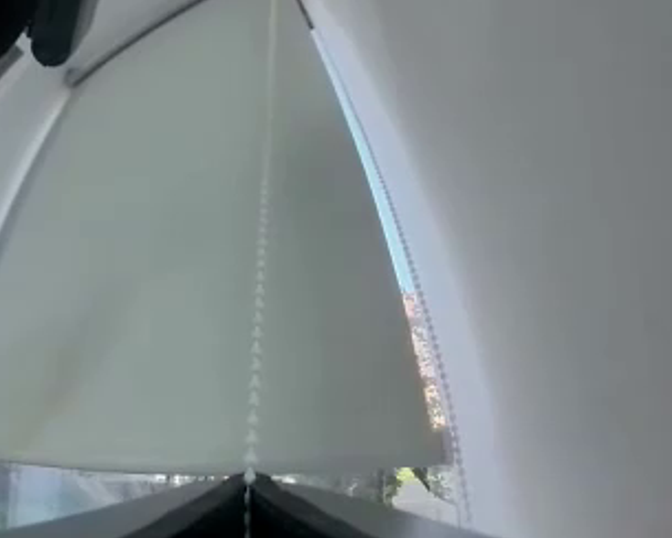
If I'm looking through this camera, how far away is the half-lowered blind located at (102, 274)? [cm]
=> approximately 32.8 centimetres
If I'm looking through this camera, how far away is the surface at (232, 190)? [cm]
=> approximately 33.5 centimetres
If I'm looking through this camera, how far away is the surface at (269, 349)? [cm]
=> approximately 23.8 centimetres
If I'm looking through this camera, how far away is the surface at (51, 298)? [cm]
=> approximately 33.5 centimetres
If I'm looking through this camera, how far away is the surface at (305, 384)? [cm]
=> approximately 21.8 centimetres
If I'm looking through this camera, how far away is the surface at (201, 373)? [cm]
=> approximately 24.1 centimetres
